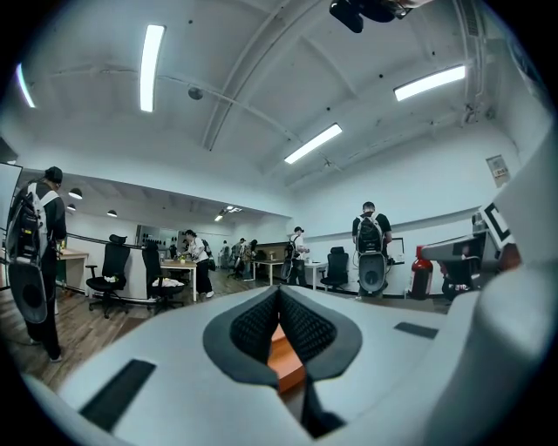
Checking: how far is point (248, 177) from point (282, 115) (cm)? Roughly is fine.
173 centimetres.
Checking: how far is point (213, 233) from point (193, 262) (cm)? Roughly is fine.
242 centimetres.
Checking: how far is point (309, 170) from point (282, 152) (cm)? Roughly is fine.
87 centimetres.
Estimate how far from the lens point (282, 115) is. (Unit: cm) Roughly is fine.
203 centimetres.
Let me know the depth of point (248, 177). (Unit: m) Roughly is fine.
3.33 metres.
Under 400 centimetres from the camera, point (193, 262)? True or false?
True.
